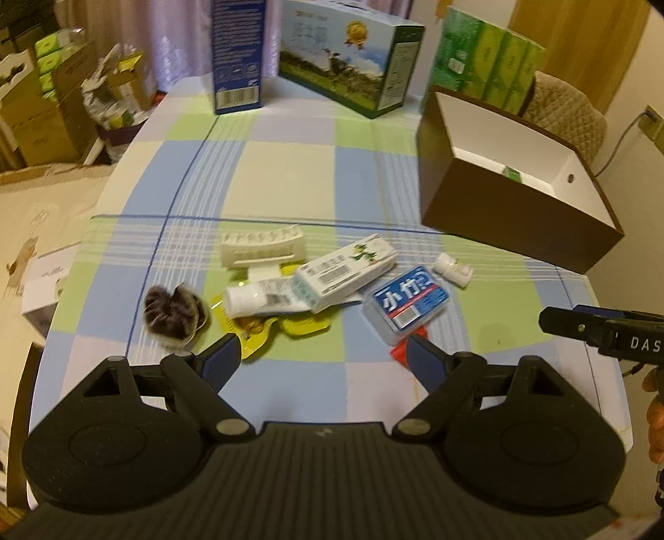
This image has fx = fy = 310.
Prompt: Any checked tablecloth in view? Return a boolean.
Response: True

Prompt: What's the range from the camera to pixel (398, 32)? Answer in inches. Just the number.
Response: 16.1

